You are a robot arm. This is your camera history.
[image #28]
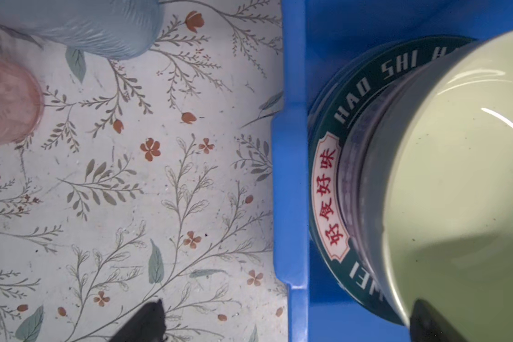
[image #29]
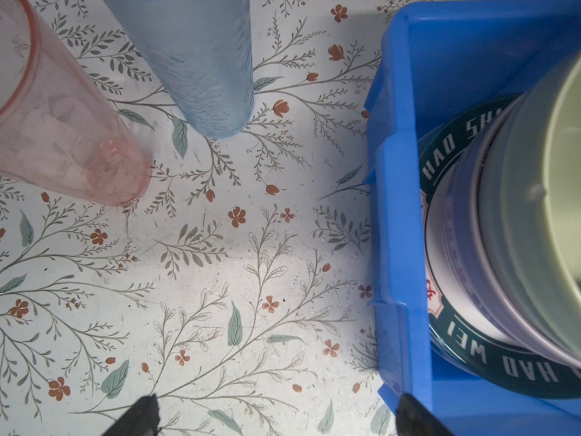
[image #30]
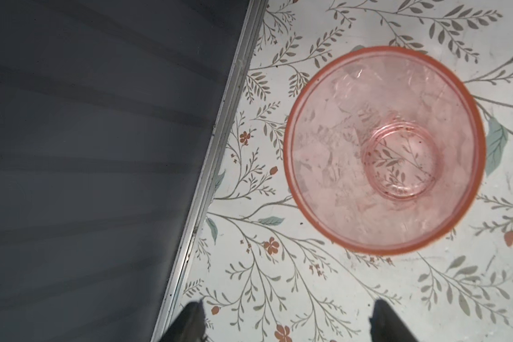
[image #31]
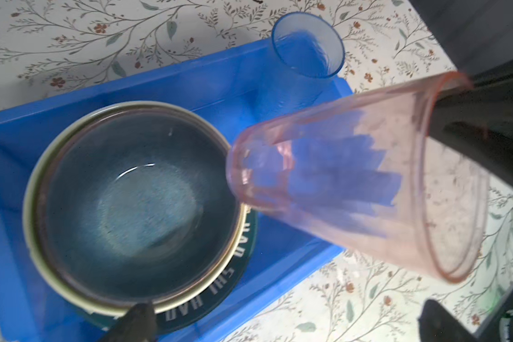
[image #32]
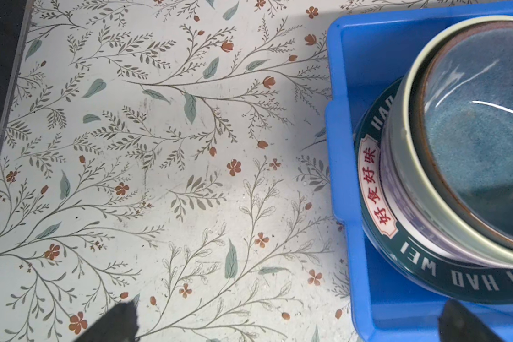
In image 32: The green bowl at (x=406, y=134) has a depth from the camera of 7.3 inches.
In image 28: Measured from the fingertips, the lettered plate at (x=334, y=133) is 5.7 inches away.
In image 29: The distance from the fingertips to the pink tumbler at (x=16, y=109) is 6.3 inches.
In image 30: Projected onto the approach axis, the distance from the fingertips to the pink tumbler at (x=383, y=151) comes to 6.7 inches.
